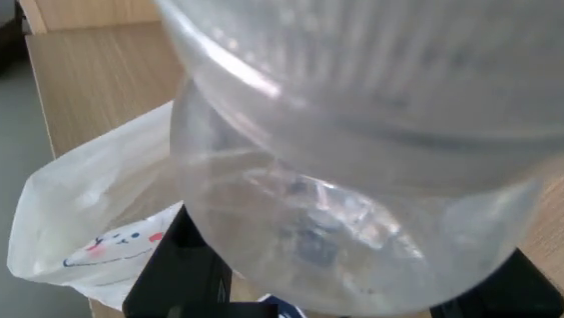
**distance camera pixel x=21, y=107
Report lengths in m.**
1.397 m

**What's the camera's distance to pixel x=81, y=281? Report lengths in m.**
0.271 m

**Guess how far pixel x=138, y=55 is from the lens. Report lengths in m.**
0.593 m

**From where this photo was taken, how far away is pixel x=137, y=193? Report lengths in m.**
0.361 m

